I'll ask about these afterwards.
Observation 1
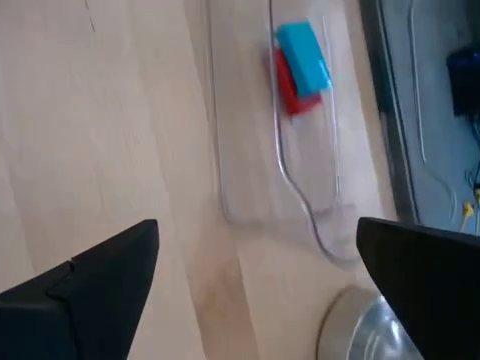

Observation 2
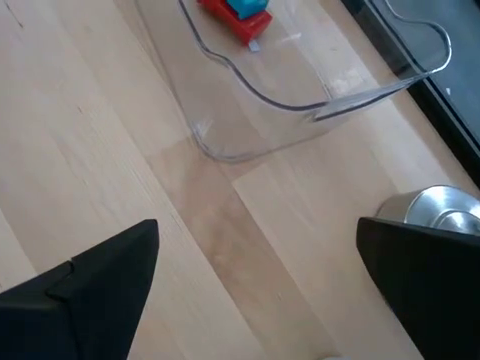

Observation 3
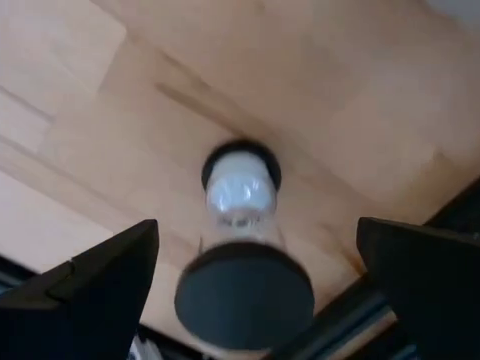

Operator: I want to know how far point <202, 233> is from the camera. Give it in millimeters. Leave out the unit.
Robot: 217
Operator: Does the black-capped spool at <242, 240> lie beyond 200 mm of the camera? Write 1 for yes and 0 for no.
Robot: 0
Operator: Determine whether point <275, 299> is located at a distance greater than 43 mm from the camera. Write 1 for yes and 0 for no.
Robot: 1
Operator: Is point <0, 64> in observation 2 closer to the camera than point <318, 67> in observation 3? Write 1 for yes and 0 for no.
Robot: 0
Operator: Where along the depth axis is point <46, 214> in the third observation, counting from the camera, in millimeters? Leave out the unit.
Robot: 210
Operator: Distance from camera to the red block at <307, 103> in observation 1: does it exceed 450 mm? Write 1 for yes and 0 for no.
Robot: 0
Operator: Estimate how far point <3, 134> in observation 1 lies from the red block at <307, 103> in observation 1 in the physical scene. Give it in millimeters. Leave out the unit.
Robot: 234
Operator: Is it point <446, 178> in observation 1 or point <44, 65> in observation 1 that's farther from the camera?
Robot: point <446, 178> in observation 1
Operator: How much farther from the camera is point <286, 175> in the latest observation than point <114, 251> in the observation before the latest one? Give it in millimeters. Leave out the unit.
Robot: 118
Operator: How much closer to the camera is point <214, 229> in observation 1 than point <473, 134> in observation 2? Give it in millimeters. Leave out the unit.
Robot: 85
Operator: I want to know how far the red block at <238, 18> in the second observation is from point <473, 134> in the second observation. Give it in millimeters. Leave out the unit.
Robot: 273
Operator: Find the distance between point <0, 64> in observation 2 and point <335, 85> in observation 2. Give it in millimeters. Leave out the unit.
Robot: 283
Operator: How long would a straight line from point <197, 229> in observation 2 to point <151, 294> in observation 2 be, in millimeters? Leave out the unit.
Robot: 53
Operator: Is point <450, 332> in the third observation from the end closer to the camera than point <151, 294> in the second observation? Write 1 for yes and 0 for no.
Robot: 1
